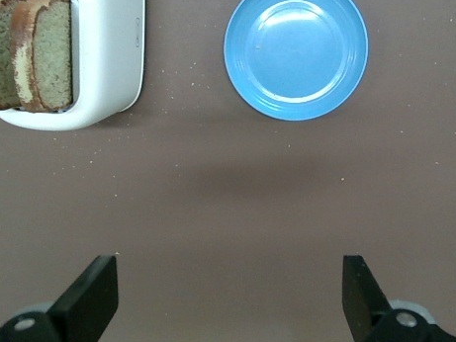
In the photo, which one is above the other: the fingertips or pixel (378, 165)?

In the photo, pixel (378, 165) is above the fingertips.

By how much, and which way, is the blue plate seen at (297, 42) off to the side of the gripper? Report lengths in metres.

The lateral move that lines the hand up with the blue plate seen at (297, 42) is 0.068 metres to the right.

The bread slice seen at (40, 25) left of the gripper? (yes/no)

Yes

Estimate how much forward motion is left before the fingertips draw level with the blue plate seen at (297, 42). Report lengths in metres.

Ignoring sideways offset, the blue plate seen at (297, 42) is ahead of the fingertips along the tool axis by 0.391 metres.

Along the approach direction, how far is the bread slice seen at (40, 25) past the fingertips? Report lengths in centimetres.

Projected onto the approach axis, the distance from the fingertips to the bread slice seen at (40, 25) comes to 17.4 centimetres.

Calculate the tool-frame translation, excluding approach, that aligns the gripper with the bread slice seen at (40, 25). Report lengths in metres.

The sideways and vertical offset from the gripper's axis to the bread slice seen at (40, 25) is 0.176 metres to the left and 0.128 metres up.

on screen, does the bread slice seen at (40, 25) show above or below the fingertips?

In the image, the bread slice seen at (40, 25) is above the fingertips.

